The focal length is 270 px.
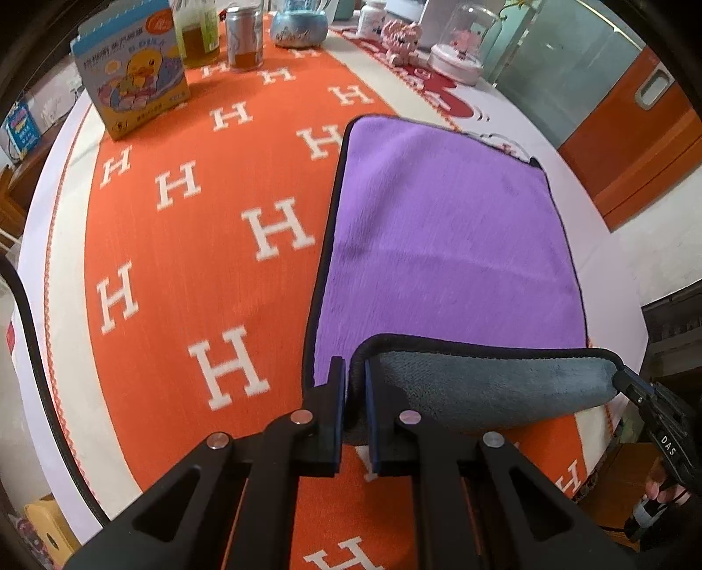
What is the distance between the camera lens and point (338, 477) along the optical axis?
0.152 m

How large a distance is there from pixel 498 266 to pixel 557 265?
0.330ft

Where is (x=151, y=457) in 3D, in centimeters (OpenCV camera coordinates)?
(-14.5, 11.7, 13.1)

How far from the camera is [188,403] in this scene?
0.493 ft

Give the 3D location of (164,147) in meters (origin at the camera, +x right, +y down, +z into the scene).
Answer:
(-0.202, -0.164, 0.209)

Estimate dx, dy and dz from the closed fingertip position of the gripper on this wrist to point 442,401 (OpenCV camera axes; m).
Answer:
(0.050, 0.021, 0.000)

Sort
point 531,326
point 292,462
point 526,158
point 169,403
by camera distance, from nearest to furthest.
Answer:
point 292,462 → point 169,403 → point 531,326 → point 526,158

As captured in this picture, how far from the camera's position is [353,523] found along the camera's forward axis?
14.1 cm

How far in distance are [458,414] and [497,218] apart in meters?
0.196

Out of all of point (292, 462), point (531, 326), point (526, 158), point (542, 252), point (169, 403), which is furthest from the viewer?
point (526, 158)

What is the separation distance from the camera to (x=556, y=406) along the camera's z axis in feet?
0.484

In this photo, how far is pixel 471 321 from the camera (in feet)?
0.637

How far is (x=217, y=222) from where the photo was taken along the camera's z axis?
0.630 feet

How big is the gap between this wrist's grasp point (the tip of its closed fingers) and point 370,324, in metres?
0.055

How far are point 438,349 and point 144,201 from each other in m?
0.272

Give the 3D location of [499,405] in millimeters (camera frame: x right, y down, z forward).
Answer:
(92, 66, 137)

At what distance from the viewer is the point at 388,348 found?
0.130m

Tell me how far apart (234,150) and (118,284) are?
163 mm

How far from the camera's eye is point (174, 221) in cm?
18.7

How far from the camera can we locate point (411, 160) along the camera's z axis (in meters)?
0.231

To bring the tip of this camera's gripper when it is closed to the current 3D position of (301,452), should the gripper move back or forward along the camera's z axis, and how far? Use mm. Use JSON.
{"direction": "back", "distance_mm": 62}

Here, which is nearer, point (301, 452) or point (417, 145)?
point (301, 452)

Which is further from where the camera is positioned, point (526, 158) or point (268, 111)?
point (526, 158)

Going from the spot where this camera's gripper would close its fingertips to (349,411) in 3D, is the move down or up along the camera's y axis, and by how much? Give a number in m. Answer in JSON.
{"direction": "down", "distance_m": 0.018}

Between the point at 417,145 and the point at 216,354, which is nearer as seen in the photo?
the point at 216,354

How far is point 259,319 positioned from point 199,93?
0.331 metres

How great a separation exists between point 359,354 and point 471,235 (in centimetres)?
16.2
